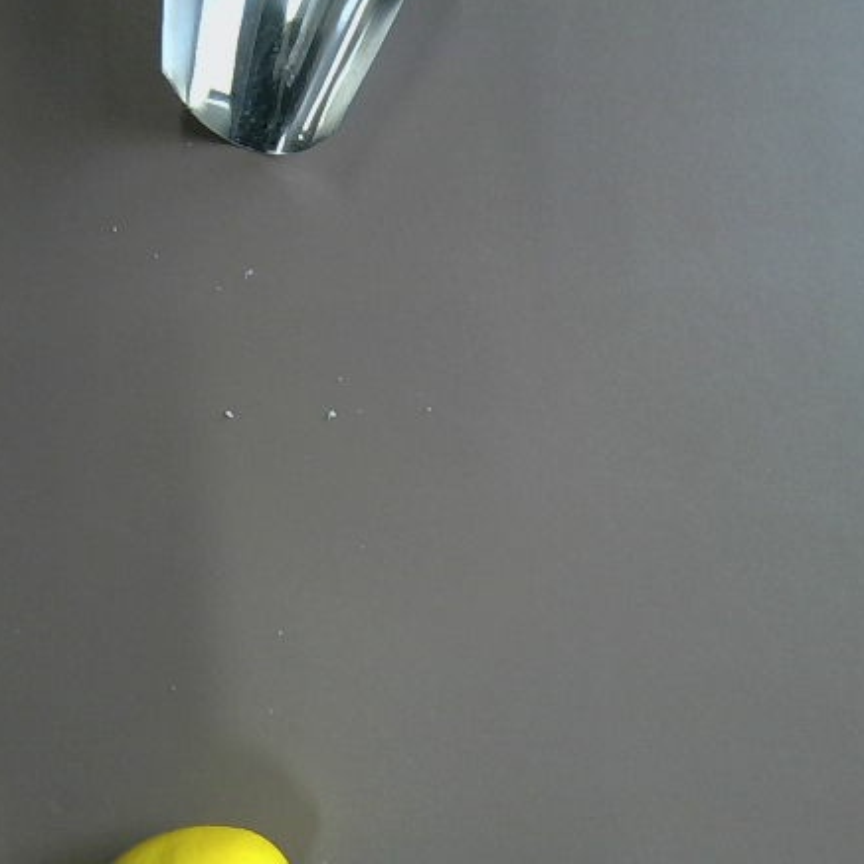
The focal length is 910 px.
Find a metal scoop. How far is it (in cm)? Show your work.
Pixel: (277, 2)
Opposite edges: (163, 34), (384, 34)
Span in the image = 384 - 163 = 221 px
True span ≈ 7.9 cm
Distance = focal length × true span / span in the image = 910 × 7.9 / 221 = 32.5 cm
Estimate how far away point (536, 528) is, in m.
0.364
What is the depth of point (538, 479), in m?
0.364
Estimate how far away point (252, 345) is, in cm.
35.8
